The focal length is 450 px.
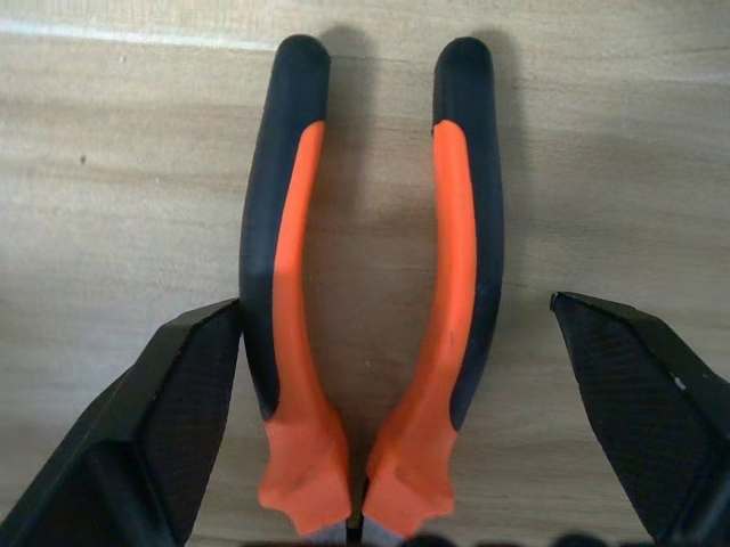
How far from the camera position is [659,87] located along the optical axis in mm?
106

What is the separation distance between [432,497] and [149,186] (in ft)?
0.309

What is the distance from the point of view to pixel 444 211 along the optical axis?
91 mm

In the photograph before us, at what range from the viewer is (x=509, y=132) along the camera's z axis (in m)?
0.105

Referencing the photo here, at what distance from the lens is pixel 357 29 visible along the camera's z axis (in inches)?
4.05

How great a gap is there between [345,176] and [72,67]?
68mm

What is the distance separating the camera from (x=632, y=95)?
106 millimetres

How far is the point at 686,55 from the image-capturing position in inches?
4.13

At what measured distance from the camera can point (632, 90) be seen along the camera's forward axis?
0.347 ft

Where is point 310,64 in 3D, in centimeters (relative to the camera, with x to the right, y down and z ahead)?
(-0.9, -4.1, 8.8)

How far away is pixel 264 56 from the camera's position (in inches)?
4.08

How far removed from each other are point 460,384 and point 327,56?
72mm

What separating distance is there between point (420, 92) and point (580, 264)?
0.056 m

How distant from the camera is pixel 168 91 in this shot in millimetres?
104

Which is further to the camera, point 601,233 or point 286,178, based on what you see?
point 601,233

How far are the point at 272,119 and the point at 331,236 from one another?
29 mm

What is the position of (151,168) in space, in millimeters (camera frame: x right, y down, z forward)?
(-49, -25, 105)

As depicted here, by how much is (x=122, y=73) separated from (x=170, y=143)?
0.75 inches

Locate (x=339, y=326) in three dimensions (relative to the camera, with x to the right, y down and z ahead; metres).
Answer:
(-0.004, 0.013, 0.107)

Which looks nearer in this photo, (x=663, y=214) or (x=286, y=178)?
(x=286, y=178)
